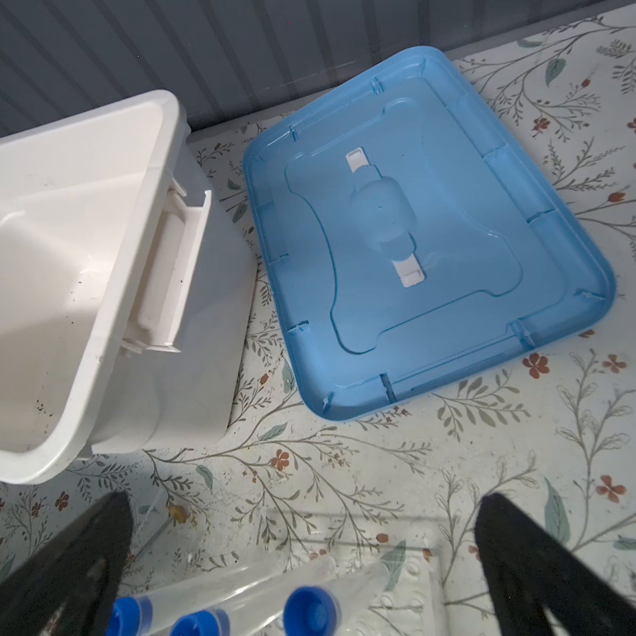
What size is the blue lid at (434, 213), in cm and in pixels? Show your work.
Physical size ~ 25.1 cm
Edges: (270, 279), (540, 172)
Apparent size = sqrt((540 - 270)**2 + (279 - 172)**2) = 290 px
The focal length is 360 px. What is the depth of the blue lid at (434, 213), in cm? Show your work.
Distance from the camera = focal length * physical size / apparent size = 360 * 25.1 / 290 = 31.2 cm
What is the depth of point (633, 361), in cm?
23.9
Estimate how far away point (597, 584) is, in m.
0.065
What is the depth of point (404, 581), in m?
0.240
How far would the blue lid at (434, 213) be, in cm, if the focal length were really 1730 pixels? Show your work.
Distance from the camera = focal length * physical size / apparent size = 1730 * 25.1 / 290 = 149.7 cm
